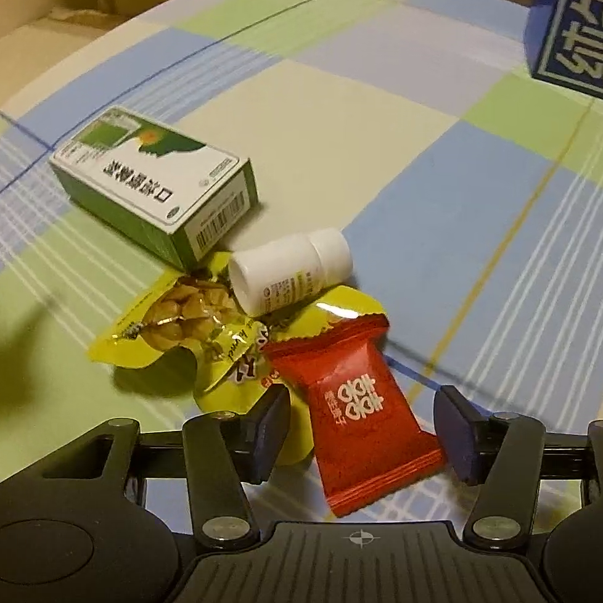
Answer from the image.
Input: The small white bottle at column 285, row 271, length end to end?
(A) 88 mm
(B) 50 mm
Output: (B)
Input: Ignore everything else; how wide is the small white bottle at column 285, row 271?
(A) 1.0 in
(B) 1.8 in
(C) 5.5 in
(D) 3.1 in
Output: (A)
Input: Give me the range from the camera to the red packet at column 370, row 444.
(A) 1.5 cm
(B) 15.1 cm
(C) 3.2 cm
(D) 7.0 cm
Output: (B)
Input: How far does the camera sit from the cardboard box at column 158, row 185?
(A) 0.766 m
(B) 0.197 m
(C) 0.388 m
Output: (B)
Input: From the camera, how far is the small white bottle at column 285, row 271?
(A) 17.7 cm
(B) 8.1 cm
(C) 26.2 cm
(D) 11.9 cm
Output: (A)
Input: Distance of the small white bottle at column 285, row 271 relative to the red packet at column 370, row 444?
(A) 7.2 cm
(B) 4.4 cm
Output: (A)
